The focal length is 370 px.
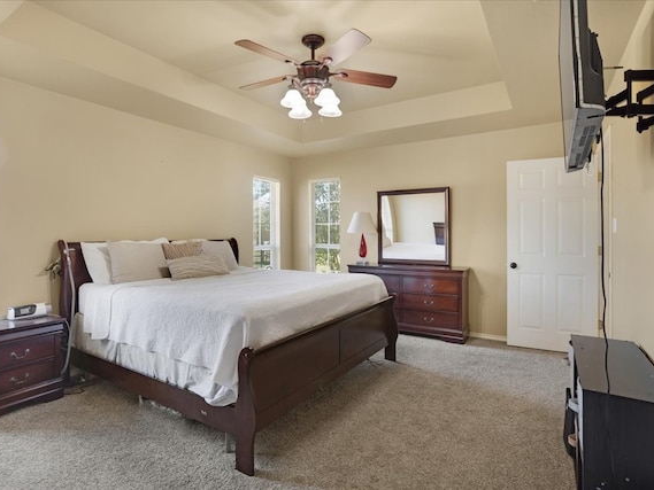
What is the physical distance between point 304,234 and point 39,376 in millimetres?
3886

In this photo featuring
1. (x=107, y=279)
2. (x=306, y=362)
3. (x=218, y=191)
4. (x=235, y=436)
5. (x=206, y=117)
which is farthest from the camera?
(x=218, y=191)

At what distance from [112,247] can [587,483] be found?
11.4ft

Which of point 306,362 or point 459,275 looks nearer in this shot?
point 306,362

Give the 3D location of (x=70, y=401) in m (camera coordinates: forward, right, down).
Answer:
(2.73, -1.93, 1.18)

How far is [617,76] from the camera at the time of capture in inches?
112

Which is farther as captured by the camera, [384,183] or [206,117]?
[384,183]

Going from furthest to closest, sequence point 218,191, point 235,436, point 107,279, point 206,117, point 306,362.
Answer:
point 218,191
point 206,117
point 107,279
point 306,362
point 235,436

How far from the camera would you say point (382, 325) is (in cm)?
354

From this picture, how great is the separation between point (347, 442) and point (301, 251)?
391 centimetres

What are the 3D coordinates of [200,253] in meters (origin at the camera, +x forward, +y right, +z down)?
(3.79, -1.31, 0.08)

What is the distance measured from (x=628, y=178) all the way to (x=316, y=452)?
258 centimetres

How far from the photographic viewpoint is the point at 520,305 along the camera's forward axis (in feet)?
13.9

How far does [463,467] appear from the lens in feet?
6.67

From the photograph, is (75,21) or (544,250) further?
(544,250)

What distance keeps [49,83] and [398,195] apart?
391 centimetres

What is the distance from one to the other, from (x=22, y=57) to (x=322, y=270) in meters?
4.27

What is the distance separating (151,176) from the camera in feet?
12.9

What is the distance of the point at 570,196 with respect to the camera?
397 centimetres

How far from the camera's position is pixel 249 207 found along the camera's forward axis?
520 centimetres

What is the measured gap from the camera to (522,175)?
4.19 meters

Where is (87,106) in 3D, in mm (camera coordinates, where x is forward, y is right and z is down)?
(3386, -2232, -1298)

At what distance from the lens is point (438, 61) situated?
333 centimetres
